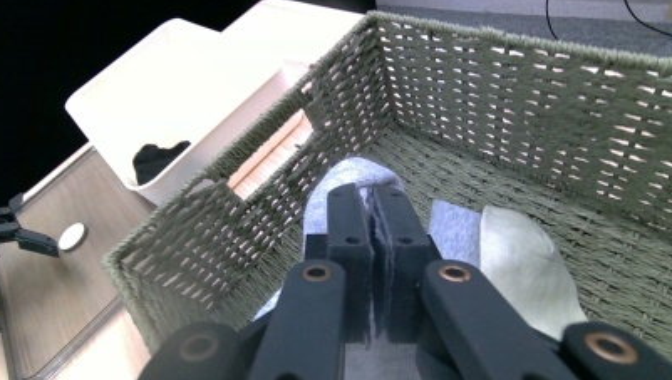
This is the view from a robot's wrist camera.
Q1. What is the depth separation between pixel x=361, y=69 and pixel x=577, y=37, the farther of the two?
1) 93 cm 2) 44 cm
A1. 1

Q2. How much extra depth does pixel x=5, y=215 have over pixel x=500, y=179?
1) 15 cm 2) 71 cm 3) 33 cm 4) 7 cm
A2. 4

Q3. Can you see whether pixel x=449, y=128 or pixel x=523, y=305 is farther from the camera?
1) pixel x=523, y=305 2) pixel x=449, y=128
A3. 2

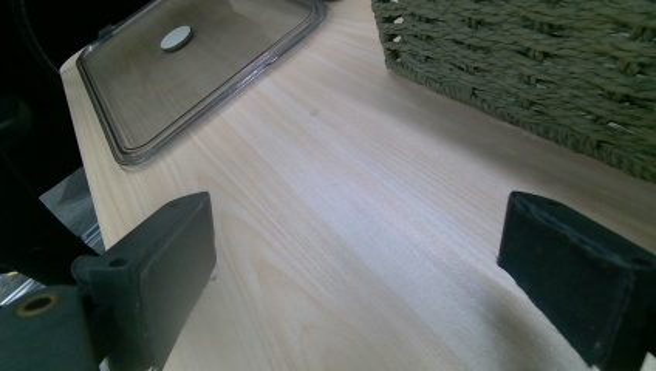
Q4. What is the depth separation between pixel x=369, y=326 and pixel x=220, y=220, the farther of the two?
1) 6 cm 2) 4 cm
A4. 1

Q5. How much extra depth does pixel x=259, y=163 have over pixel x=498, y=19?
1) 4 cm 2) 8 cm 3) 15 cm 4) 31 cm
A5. 2

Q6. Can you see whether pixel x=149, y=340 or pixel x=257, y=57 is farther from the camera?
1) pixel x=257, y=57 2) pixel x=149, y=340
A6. 1

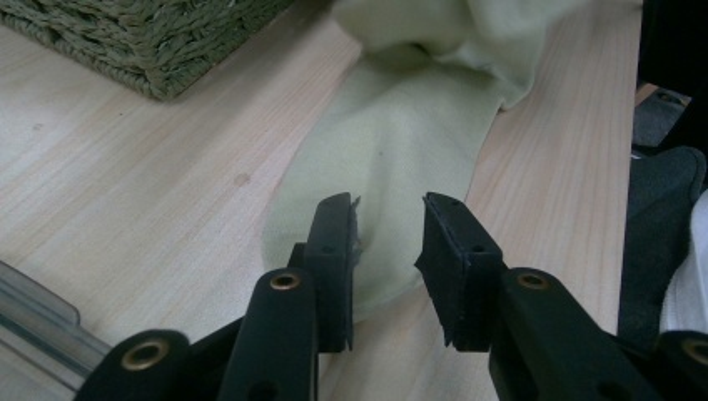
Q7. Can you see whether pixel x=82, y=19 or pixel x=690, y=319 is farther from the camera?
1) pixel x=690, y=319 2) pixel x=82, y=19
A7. 1

